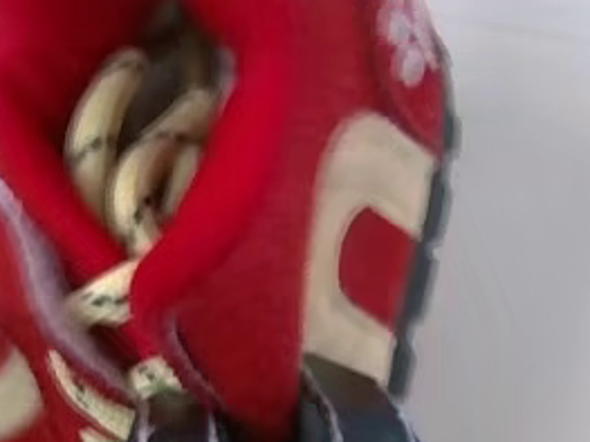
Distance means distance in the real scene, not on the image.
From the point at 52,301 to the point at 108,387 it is 12mm.
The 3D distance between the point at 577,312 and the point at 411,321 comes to 26mm.
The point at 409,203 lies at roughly 112mm from the camera.
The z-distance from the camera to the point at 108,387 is 88mm.
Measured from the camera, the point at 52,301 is 93mm away.
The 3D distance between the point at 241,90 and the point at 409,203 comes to 32mm.
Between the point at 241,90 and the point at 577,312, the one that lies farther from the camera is the point at 577,312.
